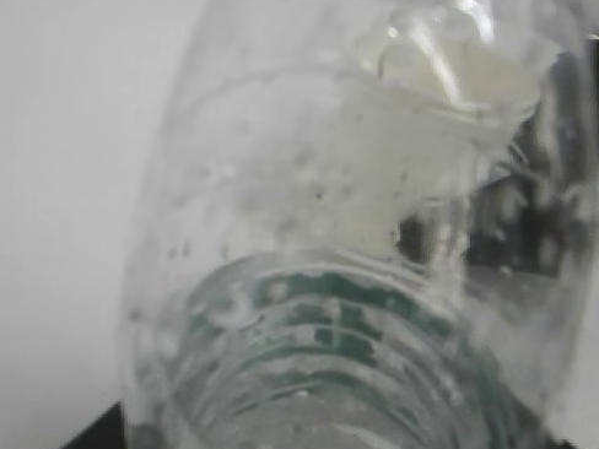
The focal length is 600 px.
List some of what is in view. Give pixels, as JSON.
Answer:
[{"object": "bottle", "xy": [351, 325]}, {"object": "paper cup", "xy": [443, 91]}]

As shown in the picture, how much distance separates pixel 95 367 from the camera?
0.608 feet

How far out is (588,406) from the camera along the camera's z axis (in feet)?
0.687

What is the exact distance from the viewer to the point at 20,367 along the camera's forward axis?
180 millimetres

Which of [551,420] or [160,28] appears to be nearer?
[551,420]

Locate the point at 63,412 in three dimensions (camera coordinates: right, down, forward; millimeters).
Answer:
(-66, 53, 171)

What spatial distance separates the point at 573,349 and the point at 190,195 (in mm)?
171

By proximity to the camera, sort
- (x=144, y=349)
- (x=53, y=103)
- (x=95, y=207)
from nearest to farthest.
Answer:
(x=144, y=349)
(x=95, y=207)
(x=53, y=103)

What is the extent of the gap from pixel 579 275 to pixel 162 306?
184mm

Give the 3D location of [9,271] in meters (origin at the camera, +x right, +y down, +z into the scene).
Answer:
(-0.099, 0.016, 0.210)

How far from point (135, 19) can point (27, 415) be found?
1.019ft

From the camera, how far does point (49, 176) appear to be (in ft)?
0.839

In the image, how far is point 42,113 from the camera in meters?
0.294

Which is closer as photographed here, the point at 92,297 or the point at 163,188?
the point at 92,297

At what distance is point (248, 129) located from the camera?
31.5 centimetres

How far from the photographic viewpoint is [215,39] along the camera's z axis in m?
0.399

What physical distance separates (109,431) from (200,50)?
1.077ft

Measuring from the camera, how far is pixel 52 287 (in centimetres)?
20.7
